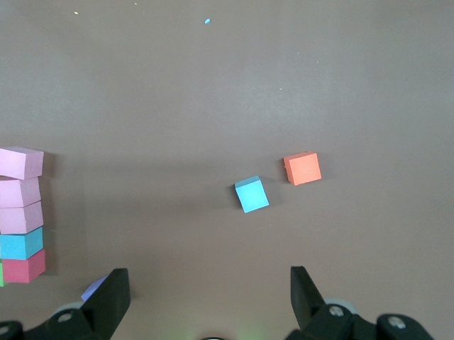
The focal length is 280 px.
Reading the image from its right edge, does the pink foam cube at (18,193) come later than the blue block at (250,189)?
Yes
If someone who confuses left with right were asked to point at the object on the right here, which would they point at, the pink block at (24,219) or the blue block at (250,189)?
The pink block
